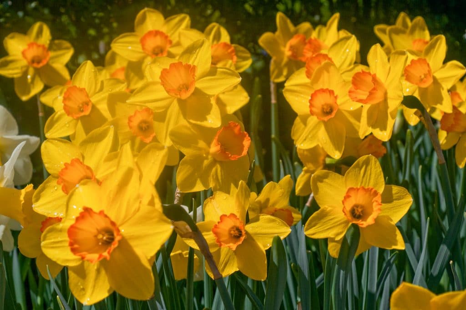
Now find how far the yellow petal near <251, 258> is from the yellow daffodil near <109, 238>. Use a full sentence. Answer: The distance from the yellow daffodil near <109, 238> to the yellow petal near <251, 258> is 12.7 centimetres.
distance camera the yellow daffodil near <109, 238>
Use a full sentence. Answer: From the lens, the yellow daffodil near <109, 238> is about 50.9 centimetres away.
Let's figure out how wide the yellow daffodil near <109, 238> is. Use a full sentence. Answer: A gripper closing on the yellow daffodil near <109, 238> needs an opening of about 9.2 centimetres.
